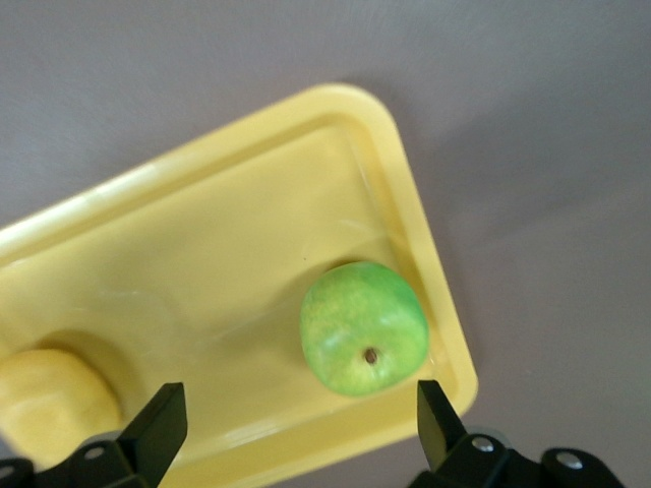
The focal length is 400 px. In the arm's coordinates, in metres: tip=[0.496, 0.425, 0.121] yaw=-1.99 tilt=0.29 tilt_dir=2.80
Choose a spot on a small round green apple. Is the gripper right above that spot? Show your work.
Small round green apple: at (364, 328)
Going straight down, the gripper lands at: (305, 264)
Error right in the picture ≈ 0.034 m
Error up in the picture ≈ -0.011 m
Picture right, in the arm's axes = (cos(yaw), sin(yaw)) = (cos(-1.99), sin(-1.99)) = (-0.407, -0.913)
Picture up, in the arm's axes = (-sin(yaw), cos(yaw)) = (0.913, -0.407)
Move = error right × picture right + error up × picture up = 0.034 × (-0.407, -0.913) + (-0.011) × (0.913, -0.407) = (-0.024, -0.027) m
Target = tip + move = (0.496, 0.425) + (-0.024, -0.027) = (0.472, 0.398) m
Length of the move = √((-0.024)² + (-0.027)²) = 0.036 m
Lined up (within 0.02 m)? 0.036 ≥ 0.02, so no
